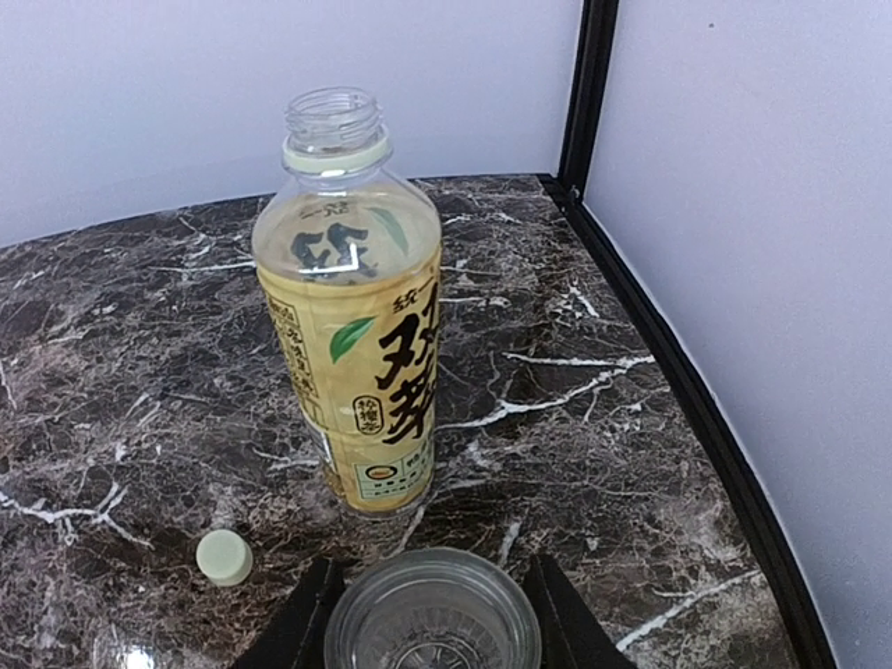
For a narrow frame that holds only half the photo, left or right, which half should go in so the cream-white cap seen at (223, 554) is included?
Left.
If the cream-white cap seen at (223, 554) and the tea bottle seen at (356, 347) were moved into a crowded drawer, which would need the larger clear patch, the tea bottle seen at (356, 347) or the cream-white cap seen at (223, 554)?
The tea bottle.
